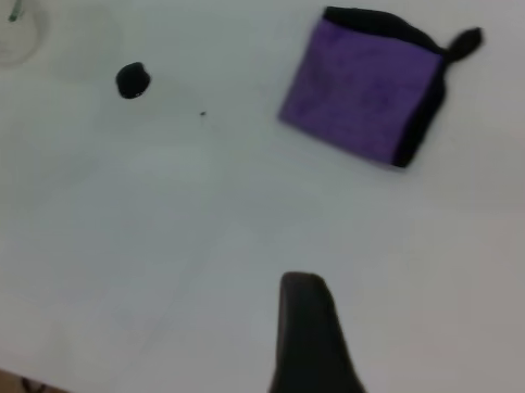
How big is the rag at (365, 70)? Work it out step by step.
True size ~ 11.9 cm
Opposite edges: (306, 46), (443, 102)
Apparent size = sqrt((443 - 306)**2 + (102 - 46)**2) = 148 px
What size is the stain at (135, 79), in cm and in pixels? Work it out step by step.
True size ~ 3.1 cm
Opposite edges: (117, 88), (148, 73)
Apparent size = sqrt((148 - 117)**2 + (88 - 73)**2) = 34 px
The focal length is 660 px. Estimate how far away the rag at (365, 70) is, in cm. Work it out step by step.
Distance = focal length * true size / apparent size = 660 * 11.9 / 148 = 53.1 cm
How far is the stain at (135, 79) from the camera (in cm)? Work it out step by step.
Distance = focal length * true size / apparent size = 660 * 3.1 / 34 = 60.2 cm
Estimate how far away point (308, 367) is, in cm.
8.8
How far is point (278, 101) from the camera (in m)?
0.556
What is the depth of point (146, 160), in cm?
55.6
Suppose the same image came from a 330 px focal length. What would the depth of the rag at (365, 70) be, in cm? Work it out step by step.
Distance = focal length * true size / apparent size = 330 * 11.9 / 148 = 26.5 cm
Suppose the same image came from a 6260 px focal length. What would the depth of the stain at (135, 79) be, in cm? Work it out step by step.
Distance = focal length * true size / apparent size = 6260 * 3.1 / 34 = 570.8 cm
